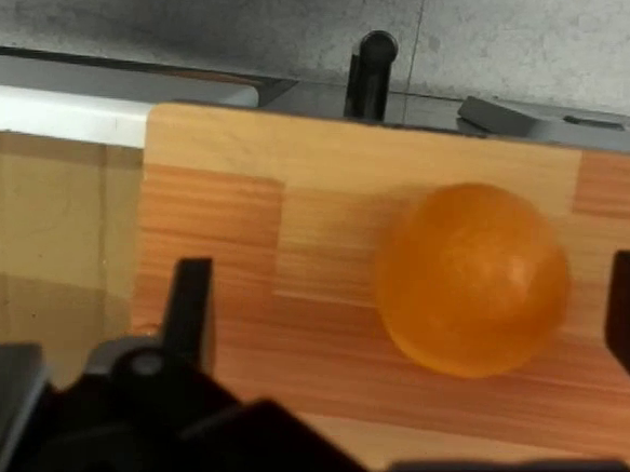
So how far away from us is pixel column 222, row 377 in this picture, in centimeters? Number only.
23.4
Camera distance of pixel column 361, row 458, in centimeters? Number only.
23.3
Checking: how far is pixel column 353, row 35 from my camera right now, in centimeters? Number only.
80.2
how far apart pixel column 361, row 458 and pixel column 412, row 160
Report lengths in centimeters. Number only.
8.8
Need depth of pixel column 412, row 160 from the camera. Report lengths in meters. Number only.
0.217
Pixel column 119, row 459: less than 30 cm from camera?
yes
